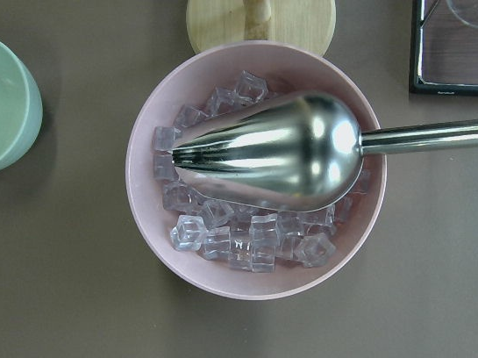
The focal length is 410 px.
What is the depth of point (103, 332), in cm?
40.6
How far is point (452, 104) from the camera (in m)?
0.404
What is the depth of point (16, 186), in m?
0.419
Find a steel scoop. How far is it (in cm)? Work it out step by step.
Pixel: (288, 153)
Opposite edges: (323, 93), (353, 182)
Span in the image = sqrt((353 - 323)^2 + (182 - 93)^2) = 94 px
True span: about 7.0 cm
Distance = focal length * true span / span in the image = 410 * 7.0 / 94 = 30.5 cm
